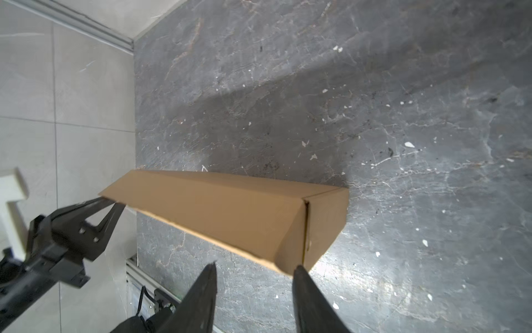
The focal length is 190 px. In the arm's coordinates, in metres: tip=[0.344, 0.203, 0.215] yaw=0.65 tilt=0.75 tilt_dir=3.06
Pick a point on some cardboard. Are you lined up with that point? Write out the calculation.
Cardboard: at (276, 221)
Spot straight below the gripper: (264, 267)
Offset right in the picture ≈ -0.005 m (as if seen from straight overhead; perspective puts the point's pixel right of the landing spot)
Offset up in the picture ≈ 0.019 m
Picture right, in the arm's axes = (cos(yaw), sin(yaw)) = (cos(0.65), sin(0.65)) = (0.796, 0.605)
Picture up, in the arm's axes = (-sin(yaw), cos(yaw)) = (-0.605, 0.796)
Move = offset right × picture right + offset up × picture up = -0.005 × (0.796, 0.605) + 0.019 × (-0.605, 0.796) = (-0.015, 0.012) m
Target = tip + move = (0.344, 0.203) + (-0.015, 0.012) = (0.329, 0.215) m
Length of the move = √((-0.015)² + 0.012²) = 0.019 m
Lined up (within 0.02 m)? 0.019 < 0.02, so yes
